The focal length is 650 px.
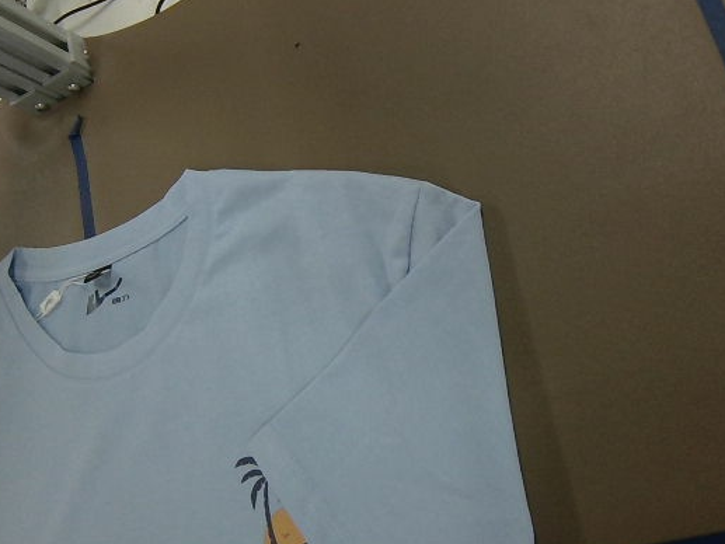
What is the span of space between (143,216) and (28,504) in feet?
0.679

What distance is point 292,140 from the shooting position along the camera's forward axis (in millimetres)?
397

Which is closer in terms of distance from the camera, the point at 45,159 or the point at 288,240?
the point at 288,240

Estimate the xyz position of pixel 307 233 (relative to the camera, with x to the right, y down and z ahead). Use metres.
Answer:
(-0.032, -0.023, 0.379)

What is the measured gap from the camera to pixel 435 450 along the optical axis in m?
0.326

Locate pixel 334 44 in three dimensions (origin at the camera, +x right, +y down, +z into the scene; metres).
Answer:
(-0.017, -0.139, 0.394)

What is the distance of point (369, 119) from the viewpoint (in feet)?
1.232

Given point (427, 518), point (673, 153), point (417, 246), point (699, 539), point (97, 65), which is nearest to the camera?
point (699, 539)

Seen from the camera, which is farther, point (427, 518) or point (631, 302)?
point (427, 518)

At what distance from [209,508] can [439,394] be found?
6.13 inches

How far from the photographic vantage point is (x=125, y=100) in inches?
18.18

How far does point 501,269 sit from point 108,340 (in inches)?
10.42

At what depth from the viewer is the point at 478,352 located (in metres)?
0.323

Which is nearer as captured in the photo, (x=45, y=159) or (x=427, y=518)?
(x=427, y=518)

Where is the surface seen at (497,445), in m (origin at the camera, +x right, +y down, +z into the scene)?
(0.065, 0.084, 0.313)

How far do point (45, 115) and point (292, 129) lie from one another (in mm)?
220

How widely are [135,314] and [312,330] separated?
0.436ft

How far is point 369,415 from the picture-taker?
0.344 m

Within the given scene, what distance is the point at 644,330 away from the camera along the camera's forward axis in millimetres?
294

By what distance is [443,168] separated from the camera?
13.80 inches

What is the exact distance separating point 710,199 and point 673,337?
0.065 meters

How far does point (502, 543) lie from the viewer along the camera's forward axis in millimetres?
304

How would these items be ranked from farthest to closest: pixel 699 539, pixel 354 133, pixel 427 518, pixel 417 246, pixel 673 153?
pixel 354 133 > pixel 417 246 > pixel 427 518 > pixel 673 153 > pixel 699 539
